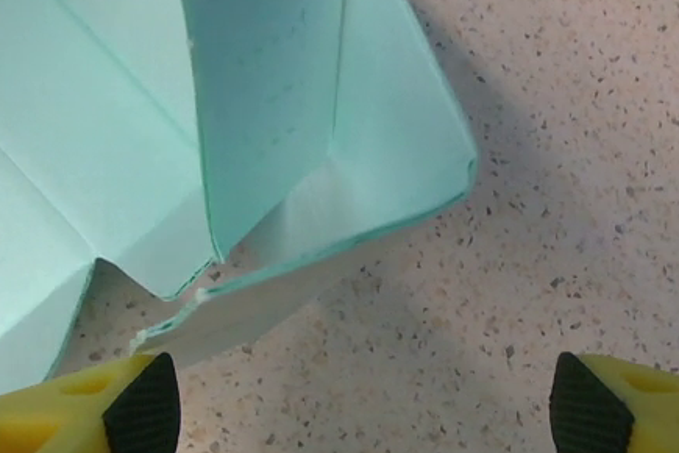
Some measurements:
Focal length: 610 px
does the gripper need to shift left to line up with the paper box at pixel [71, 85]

yes

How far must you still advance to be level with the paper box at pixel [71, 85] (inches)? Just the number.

3.9

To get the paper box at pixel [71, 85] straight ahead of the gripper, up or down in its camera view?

up

